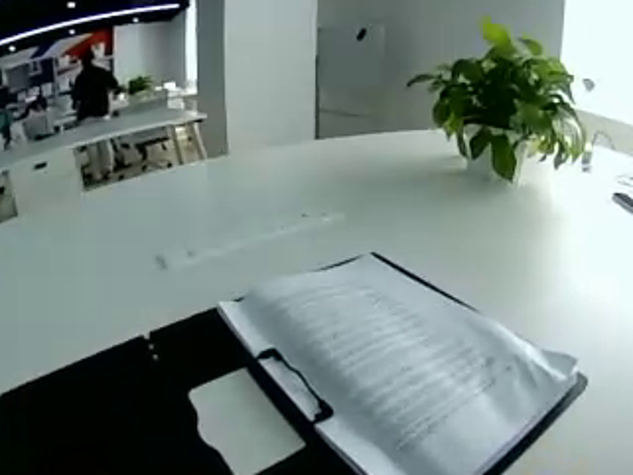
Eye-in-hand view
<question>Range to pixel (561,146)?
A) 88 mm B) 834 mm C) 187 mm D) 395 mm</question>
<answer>B</answer>
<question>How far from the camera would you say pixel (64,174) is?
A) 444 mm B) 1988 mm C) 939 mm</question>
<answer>B</answer>
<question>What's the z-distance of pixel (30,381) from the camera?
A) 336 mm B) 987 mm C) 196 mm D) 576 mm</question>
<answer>A</answer>
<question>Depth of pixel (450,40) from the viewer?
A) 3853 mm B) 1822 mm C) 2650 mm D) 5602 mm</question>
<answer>C</answer>
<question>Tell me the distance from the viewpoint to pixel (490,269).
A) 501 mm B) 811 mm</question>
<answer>A</answer>
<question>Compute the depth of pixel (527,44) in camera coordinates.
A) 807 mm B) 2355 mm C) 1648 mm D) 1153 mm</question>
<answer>A</answer>
